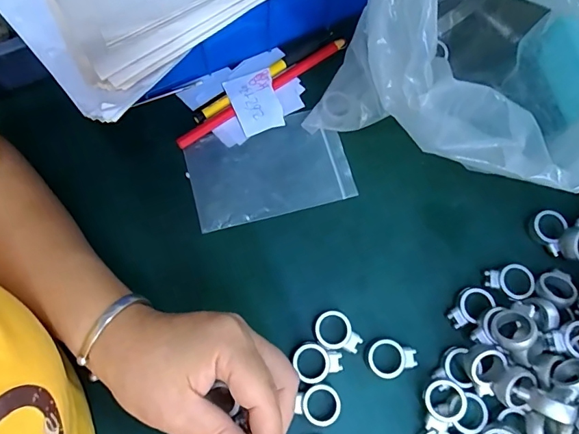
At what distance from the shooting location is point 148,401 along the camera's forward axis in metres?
0.218

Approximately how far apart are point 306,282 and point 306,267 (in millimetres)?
11

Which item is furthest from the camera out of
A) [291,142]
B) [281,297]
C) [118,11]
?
[291,142]

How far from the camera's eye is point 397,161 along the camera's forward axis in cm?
35.1

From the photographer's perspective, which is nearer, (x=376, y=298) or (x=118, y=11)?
(x=118, y=11)

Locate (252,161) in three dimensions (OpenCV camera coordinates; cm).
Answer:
(-3.0, -4.5, 34.7)

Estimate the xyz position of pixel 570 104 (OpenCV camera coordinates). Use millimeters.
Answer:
(177, -71, 280)

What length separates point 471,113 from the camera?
240 millimetres

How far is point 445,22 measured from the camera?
0.364 metres

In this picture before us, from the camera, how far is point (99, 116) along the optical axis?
248 mm

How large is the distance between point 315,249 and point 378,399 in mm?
112

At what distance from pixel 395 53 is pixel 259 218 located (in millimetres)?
158

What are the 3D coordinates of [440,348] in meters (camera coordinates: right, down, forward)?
(0.107, 0.093, 0.317)

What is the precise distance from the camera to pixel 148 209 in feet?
1.107

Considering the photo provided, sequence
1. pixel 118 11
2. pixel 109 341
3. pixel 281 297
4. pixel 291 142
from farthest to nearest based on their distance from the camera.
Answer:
pixel 291 142 > pixel 281 297 > pixel 118 11 > pixel 109 341

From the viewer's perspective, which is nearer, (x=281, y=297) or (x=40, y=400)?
(x=40, y=400)

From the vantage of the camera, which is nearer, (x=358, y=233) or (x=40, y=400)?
(x=40, y=400)

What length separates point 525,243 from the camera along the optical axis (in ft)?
1.126

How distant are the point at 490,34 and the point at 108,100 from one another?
292mm

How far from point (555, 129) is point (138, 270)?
0.303 m

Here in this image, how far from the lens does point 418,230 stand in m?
0.337

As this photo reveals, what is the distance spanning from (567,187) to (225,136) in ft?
0.783

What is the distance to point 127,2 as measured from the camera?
0.258 metres
